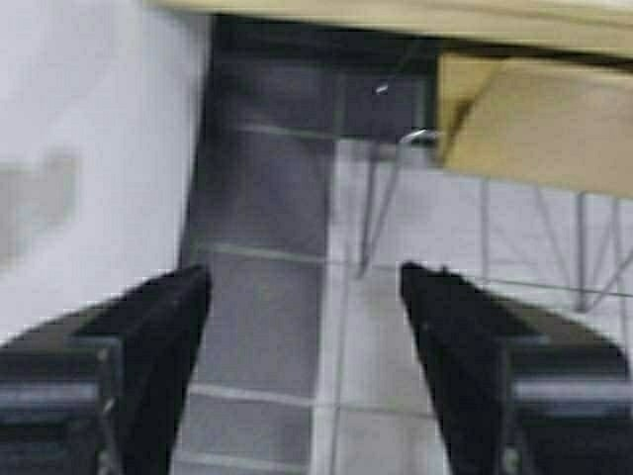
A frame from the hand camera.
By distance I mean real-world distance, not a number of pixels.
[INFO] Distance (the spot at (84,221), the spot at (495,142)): 474mm
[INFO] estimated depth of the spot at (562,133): 732mm
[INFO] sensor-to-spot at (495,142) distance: 784mm
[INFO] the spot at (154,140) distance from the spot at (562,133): 529mm
